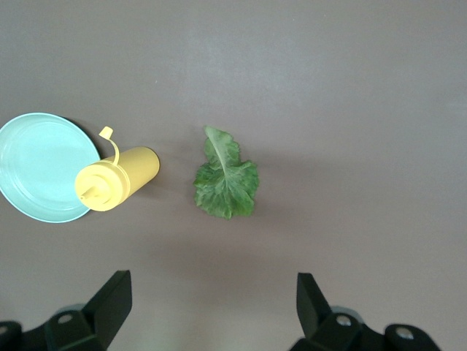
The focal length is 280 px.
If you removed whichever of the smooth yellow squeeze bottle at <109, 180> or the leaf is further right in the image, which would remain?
the smooth yellow squeeze bottle
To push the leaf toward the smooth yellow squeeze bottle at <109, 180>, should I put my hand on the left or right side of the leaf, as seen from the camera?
right
